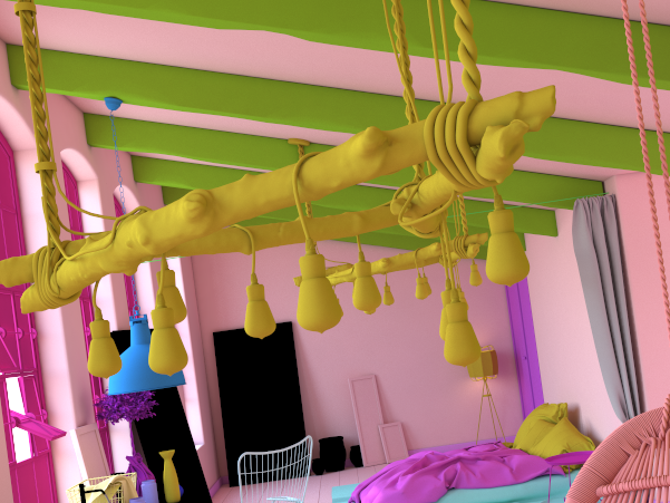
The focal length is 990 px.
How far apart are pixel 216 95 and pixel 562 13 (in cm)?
277

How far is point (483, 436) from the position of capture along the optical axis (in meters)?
14.2

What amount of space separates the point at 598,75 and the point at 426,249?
313 centimetres

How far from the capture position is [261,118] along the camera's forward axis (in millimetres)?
6821

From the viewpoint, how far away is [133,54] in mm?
6653

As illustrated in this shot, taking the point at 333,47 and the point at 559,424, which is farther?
the point at 559,424

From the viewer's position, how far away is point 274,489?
13.0 meters

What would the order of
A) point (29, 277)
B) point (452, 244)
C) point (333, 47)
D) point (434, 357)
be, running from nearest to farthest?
point (29, 277) → point (333, 47) → point (452, 244) → point (434, 357)

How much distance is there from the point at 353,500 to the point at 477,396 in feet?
13.4

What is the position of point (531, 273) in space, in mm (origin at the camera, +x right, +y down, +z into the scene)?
(2484, 283, 12446)

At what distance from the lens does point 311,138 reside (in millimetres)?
8655

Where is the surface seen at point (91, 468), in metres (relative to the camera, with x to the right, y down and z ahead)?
(-1.75, 1.57, 7.09)

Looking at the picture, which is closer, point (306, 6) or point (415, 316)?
point (306, 6)

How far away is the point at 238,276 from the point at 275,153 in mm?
5817

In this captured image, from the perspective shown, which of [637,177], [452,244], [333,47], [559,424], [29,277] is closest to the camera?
[29,277]

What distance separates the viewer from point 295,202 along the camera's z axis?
88.1 inches

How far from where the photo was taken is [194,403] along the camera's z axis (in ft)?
43.4

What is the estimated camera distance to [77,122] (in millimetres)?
8580

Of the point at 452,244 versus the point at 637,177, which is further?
the point at 637,177

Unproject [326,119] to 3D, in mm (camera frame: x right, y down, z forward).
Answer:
(-58, -889, 6790)

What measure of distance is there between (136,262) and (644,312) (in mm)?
6517

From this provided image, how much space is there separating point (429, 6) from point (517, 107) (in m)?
0.44

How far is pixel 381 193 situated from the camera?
10.8 m
